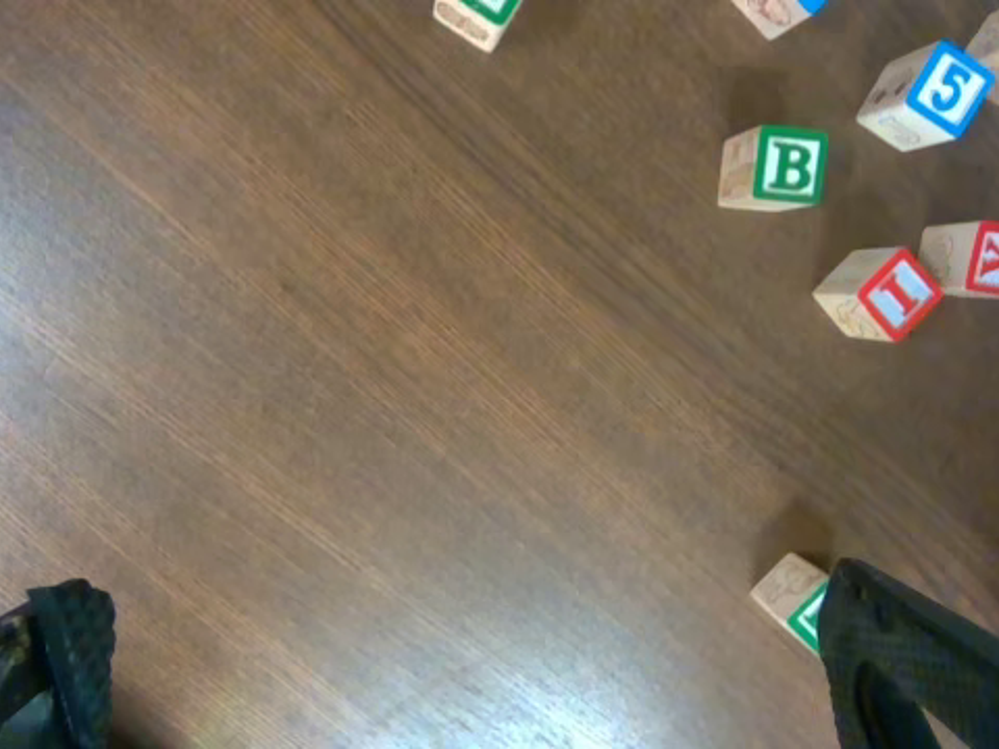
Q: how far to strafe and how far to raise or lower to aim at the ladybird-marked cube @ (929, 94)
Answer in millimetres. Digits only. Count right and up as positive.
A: (+201, +55)
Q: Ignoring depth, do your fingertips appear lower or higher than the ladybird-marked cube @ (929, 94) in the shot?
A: Lower.
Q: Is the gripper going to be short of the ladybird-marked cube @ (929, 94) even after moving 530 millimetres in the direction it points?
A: No.
